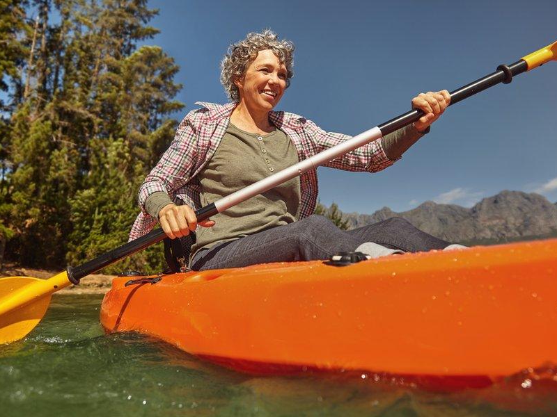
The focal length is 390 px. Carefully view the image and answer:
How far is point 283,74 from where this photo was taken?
2.81 m

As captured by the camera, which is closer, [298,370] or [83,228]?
[298,370]

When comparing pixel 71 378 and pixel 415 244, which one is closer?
pixel 71 378

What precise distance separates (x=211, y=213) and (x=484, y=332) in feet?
4.67

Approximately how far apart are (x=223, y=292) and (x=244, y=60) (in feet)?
5.74

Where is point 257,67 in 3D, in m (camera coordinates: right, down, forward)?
(-0.14, -0.95, 2.66)

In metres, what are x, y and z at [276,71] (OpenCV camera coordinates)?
(-0.01, -0.94, 2.70)

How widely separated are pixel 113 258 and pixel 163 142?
61.5 feet

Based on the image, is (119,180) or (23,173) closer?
(23,173)

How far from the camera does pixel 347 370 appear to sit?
128cm

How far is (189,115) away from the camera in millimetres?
2631

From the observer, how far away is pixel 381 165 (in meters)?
2.65

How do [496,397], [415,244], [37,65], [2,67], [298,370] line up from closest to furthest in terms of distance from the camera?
[496,397], [298,370], [415,244], [2,67], [37,65]

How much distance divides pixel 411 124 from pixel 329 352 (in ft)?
5.15

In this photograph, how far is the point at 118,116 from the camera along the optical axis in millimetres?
19346

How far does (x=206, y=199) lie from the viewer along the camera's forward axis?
8.35ft

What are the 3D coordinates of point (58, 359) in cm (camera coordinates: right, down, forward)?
(-100, 69, 177)

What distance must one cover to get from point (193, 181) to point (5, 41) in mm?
11887

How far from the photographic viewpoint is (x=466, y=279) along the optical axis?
1134 millimetres

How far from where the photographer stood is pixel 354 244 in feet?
6.32

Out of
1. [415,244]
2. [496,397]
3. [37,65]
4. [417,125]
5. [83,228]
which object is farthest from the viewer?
[37,65]

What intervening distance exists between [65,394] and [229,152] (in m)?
1.60

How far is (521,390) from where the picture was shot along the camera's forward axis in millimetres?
1042
